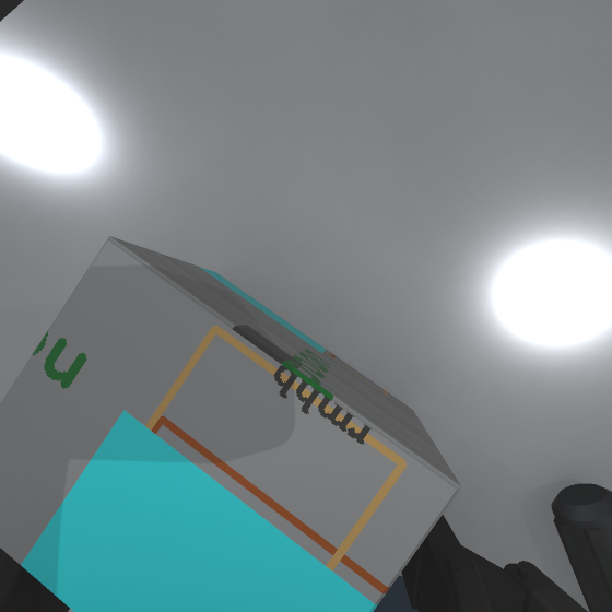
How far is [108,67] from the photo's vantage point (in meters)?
0.157

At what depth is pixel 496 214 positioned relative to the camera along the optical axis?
5.43 inches

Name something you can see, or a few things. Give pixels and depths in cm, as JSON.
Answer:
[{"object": "box", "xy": [206, 455], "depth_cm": 7.9}]

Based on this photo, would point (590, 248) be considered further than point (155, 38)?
No

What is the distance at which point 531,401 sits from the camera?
135mm

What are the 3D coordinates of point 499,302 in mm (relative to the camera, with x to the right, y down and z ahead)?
(64, -1, 137)

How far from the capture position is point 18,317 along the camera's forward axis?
15.8 cm

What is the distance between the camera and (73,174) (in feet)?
0.516

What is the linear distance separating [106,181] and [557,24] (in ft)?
0.545

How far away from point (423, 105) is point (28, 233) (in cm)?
15.3

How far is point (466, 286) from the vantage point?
13.8 centimetres

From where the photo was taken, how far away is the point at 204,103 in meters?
0.152

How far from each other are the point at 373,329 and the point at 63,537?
0.328ft

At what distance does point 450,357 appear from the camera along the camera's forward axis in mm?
138

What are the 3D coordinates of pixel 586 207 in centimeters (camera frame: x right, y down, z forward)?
(9.1, -3.2, 13.5)

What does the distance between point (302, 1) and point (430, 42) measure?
48mm

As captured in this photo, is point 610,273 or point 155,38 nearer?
point 610,273
